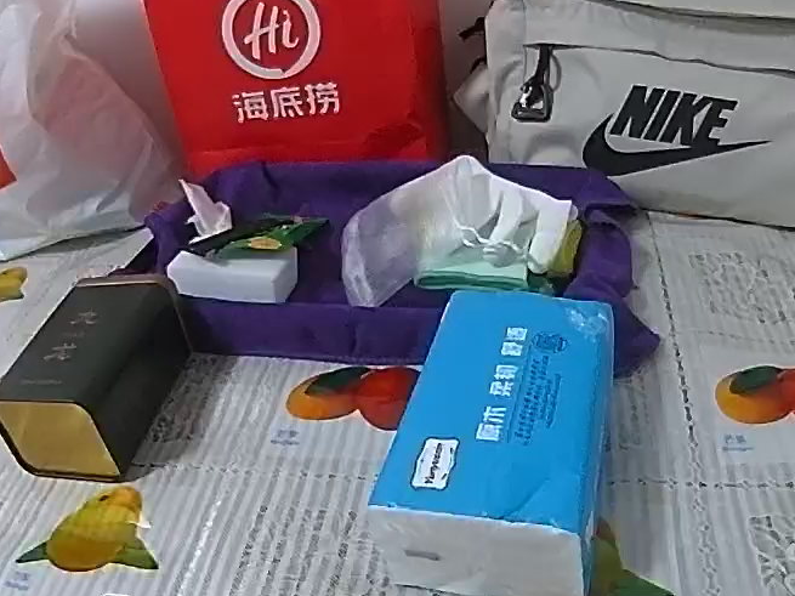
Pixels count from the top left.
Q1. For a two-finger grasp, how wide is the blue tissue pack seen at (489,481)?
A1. 9.0 centimeters.

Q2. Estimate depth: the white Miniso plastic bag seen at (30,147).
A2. 52.2 centimeters.

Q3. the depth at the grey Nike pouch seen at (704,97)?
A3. 51.3 centimeters.

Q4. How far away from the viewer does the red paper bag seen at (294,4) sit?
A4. 52.1 centimeters.

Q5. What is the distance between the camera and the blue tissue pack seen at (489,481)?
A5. 29.8 centimeters.

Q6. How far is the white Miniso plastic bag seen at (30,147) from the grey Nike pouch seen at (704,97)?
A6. 54.2 centimeters.

